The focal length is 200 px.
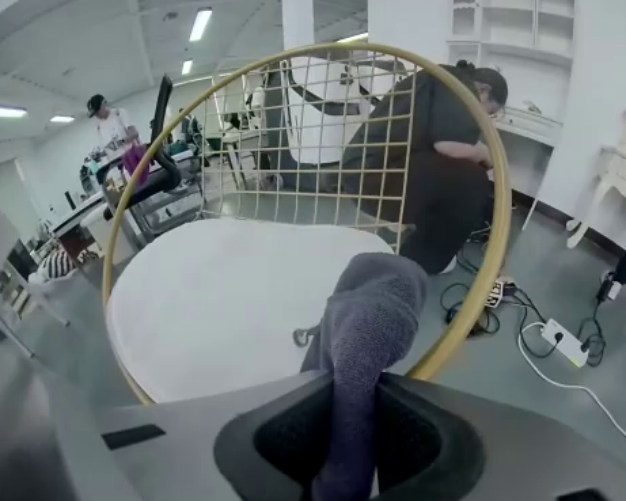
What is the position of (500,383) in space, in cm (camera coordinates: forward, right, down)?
(40.4, 58.1, 42.0)

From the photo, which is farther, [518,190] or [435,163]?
[518,190]

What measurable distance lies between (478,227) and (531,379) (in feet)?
2.884

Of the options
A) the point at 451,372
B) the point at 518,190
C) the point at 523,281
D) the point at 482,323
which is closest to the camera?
the point at 451,372

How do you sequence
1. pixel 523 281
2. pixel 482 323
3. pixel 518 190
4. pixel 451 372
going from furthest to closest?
1. pixel 518 190
2. pixel 523 281
3. pixel 482 323
4. pixel 451 372

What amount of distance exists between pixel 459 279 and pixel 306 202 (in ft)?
3.873

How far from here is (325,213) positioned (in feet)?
4.667

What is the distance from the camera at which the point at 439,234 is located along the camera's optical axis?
691mm

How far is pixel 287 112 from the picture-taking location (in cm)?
144.9

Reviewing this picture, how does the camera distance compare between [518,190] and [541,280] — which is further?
[518,190]

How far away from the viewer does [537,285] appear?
644mm

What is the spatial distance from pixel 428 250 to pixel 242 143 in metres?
2.081

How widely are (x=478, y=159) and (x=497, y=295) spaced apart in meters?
0.511

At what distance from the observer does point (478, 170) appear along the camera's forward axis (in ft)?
1.823

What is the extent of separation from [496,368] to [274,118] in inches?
80.87

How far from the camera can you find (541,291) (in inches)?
24.16

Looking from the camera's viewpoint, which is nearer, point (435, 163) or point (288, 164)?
point (435, 163)

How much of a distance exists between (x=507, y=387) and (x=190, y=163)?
8.264 ft

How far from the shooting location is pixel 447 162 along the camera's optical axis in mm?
576

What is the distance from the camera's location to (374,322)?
0.265 feet

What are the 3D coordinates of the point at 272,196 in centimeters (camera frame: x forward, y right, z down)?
(178.9, -35.4, -46.5)

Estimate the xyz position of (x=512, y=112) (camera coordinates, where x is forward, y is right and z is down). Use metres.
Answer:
(0.784, 1.146, -0.908)

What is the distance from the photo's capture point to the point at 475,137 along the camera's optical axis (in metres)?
0.515
